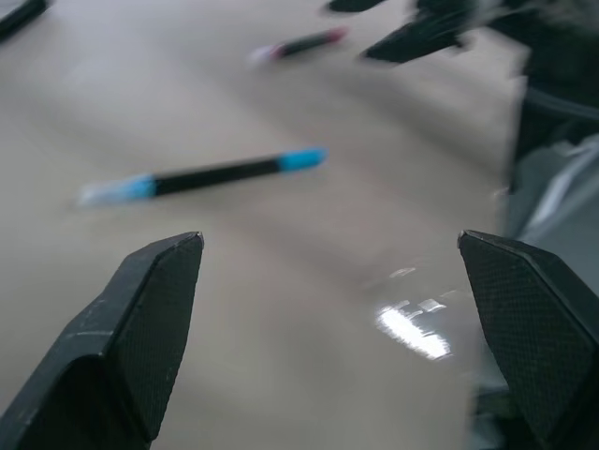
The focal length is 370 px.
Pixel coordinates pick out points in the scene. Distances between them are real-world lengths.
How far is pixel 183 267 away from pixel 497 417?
0.156m

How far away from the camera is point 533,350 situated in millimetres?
69

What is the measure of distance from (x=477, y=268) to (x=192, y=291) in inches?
2.79

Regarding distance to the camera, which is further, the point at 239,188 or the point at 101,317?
the point at 239,188

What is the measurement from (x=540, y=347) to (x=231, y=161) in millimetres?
177

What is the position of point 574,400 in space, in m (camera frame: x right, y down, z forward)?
(0.045, 0.028, 0.060)

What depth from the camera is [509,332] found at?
7.6cm

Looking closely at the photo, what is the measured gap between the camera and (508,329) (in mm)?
77

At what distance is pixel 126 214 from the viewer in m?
0.171

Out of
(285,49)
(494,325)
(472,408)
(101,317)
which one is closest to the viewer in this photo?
(101,317)

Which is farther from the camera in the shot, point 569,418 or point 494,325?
point 494,325

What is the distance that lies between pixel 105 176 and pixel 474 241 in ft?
0.549

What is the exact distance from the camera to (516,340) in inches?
2.91

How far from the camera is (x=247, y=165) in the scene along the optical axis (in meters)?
0.211

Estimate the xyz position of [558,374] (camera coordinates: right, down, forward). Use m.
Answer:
(0.044, 0.025, 0.063)

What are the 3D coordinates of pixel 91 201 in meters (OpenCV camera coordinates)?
(-0.097, -0.013, 0.171)

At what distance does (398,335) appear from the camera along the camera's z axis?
0.173m

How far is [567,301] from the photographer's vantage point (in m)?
0.063

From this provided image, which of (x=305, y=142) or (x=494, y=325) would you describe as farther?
(x=305, y=142)

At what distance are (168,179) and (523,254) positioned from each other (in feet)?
0.531

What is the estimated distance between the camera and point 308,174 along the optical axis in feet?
0.731

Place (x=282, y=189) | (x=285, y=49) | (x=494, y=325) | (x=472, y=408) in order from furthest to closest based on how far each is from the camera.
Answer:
(x=285, y=49) → (x=282, y=189) → (x=472, y=408) → (x=494, y=325)
